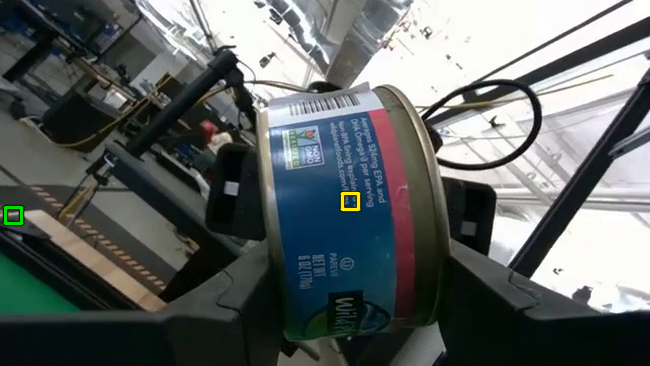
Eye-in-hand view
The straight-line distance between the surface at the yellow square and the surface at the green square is 683 mm.
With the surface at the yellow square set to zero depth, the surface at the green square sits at 446 mm.
